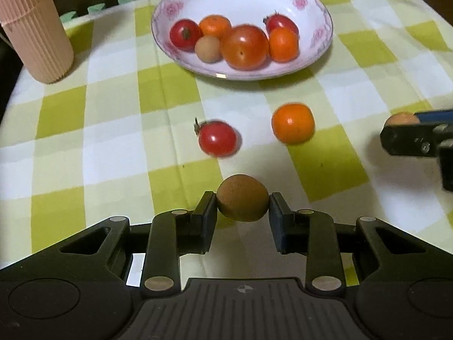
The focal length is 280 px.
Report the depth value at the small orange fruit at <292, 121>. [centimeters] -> 21.4 cm
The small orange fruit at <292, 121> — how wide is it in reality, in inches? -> 1.3 in
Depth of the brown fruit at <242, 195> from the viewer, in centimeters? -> 14.5 cm
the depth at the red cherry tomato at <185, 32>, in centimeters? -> 24.6 cm
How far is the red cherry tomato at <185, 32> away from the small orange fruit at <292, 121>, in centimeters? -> 12.8 cm
